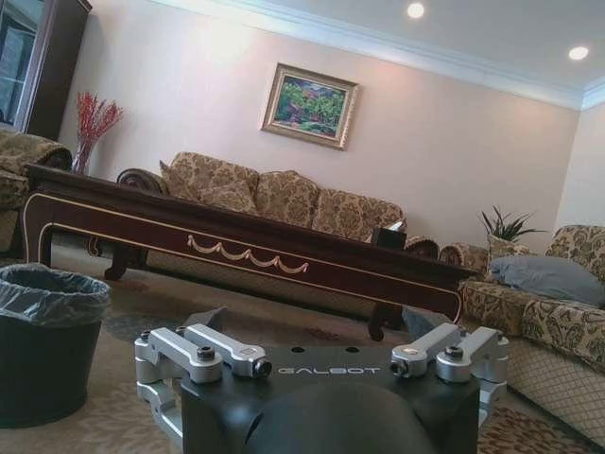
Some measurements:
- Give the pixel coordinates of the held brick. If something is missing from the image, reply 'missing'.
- missing
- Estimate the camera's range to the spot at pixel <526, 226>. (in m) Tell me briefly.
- Estimated at 3.55 m.
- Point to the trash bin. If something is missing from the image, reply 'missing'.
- <48, 340>
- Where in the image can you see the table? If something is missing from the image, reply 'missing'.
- <236, 252>
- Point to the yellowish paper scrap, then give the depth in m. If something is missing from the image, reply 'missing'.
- missing
